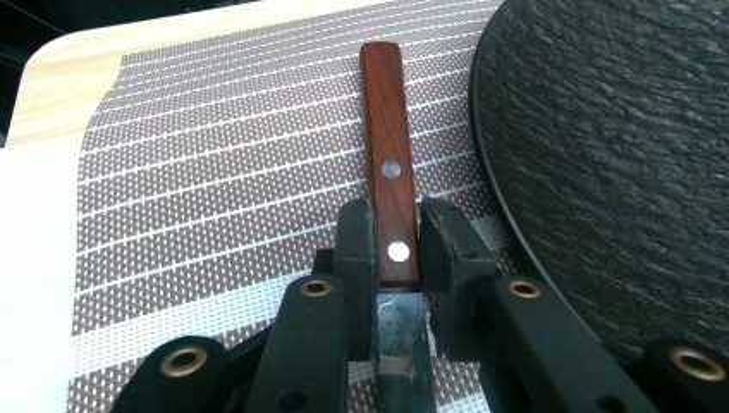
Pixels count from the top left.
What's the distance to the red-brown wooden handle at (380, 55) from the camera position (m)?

Approximately 0.123 metres.

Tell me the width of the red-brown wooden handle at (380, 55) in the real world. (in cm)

Approximately 1.1 centimetres.

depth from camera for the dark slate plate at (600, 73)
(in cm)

Approximately 13.3 centimetres.

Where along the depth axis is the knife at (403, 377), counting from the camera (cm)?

Approximately 8.1 centimetres.

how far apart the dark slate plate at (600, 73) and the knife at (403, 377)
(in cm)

Approximately 12.6 centimetres.

